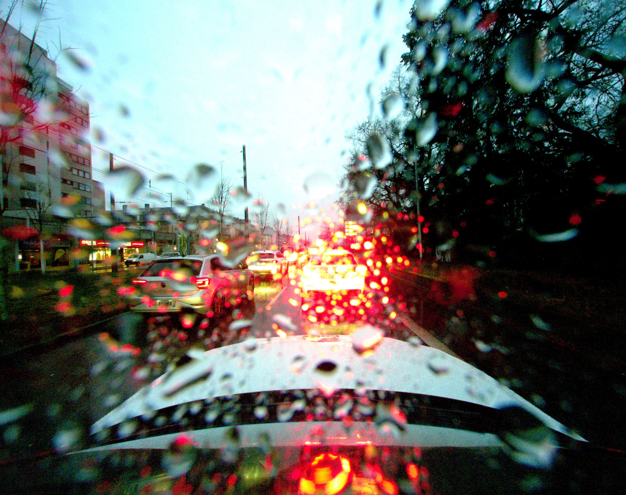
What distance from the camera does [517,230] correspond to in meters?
6.87

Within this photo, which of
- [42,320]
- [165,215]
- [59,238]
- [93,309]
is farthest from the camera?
[59,238]

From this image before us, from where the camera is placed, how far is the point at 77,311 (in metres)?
5.43

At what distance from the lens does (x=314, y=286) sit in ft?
20.3

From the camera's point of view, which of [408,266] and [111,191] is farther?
[111,191]

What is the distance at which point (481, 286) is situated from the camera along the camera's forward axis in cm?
669

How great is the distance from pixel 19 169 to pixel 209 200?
9.76 meters

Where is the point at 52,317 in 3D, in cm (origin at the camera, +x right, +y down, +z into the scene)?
(-565, 149, 499)

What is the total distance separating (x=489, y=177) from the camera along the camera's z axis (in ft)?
23.2

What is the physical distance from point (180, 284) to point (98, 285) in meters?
9.14

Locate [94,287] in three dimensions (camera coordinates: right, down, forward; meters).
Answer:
(-9.29, 1.72, 9.76)

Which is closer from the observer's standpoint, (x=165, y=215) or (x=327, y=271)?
(x=327, y=271)

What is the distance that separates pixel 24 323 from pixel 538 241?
1189 cm

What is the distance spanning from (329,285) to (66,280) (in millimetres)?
16852

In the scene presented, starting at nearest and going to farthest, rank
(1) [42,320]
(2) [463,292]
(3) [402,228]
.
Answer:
1. (1) [42,320]
2. (2) [463,292]
3. (3) [402,228]

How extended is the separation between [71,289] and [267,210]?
17.0 m

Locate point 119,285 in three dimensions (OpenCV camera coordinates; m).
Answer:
(-8.87, 1.73, 10.50)

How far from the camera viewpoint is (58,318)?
491 cm

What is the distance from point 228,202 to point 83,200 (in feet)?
192

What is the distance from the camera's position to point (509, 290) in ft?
18.6

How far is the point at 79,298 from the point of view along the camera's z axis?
7207mm

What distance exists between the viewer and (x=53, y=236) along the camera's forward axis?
36557mm
